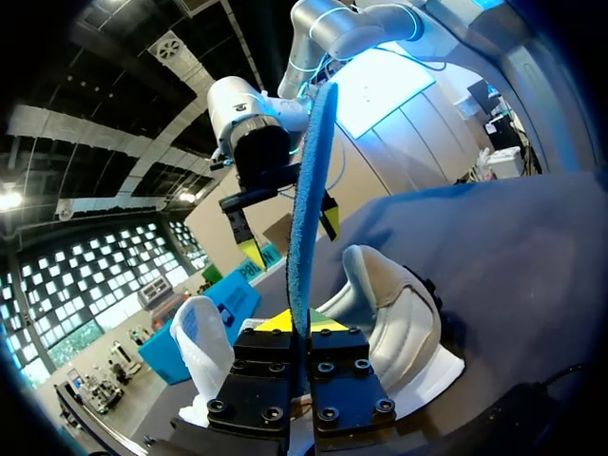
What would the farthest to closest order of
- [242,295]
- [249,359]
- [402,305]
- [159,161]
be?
1. [159,161]
2. [242,295]
3. [402,305]
4. [249,359]

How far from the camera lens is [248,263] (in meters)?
1.597

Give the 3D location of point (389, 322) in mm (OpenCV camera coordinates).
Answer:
(45, 47, 90)

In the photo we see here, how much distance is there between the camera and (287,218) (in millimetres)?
1521

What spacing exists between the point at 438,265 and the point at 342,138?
6.720 ft

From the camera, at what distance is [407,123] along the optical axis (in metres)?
1.842

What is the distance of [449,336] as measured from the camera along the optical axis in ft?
0.398

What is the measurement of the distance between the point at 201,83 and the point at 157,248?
640.5cm

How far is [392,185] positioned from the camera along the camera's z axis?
6.634 ft

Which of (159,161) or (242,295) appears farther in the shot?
(159,161)

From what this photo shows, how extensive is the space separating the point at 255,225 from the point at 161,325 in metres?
2.056

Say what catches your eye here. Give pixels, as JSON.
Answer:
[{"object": "insole", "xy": [302, 190]}]

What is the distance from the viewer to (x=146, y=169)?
17.302ft

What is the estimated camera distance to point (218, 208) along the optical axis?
2.395 metres

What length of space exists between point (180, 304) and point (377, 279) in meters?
3.276

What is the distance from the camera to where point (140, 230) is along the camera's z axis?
6389 mm

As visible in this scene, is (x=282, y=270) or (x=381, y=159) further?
(x=381, y=159)

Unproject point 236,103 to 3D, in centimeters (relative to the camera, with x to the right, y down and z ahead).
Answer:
(-10.5, -20.5, 25.8)
